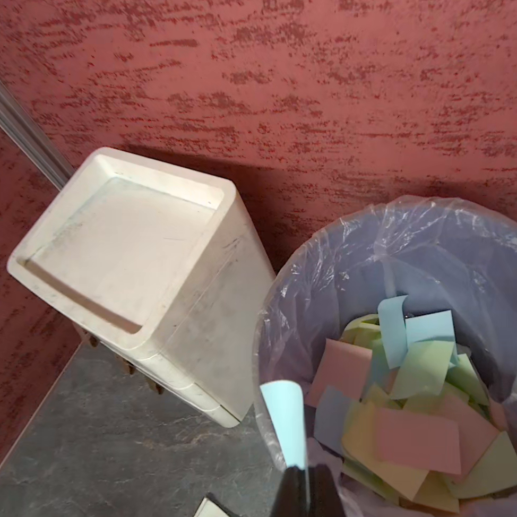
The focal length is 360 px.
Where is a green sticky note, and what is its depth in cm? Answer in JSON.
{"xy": [427, 361], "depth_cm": 36.7}
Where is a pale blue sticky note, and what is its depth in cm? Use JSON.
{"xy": [391, 308], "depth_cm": 38.8}
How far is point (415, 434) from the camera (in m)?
0.320
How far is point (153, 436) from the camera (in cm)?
55.7
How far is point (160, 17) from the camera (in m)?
0.370
